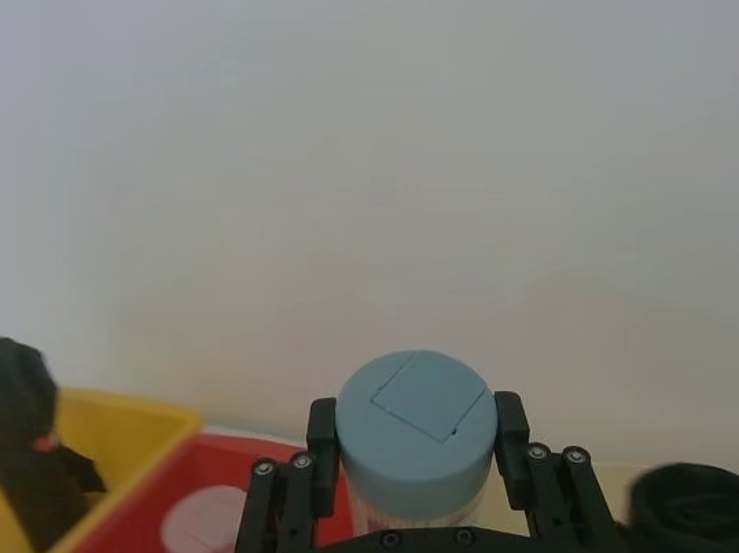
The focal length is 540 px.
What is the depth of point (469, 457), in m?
0.148
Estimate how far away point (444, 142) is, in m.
0.335
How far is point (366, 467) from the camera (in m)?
0.148
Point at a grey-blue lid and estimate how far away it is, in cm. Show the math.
Pixel: (412, 432)
Edge pixels: (342, 445), (495, 432)
Apparent size = √((495 - 342)² + (445 - 432)²) = 154 px
Actual size ≈ 4.3 cm
Distance from the camera = focal length × actual size / apparent size = 540 × 4.3 / 154 = 15.1 cm
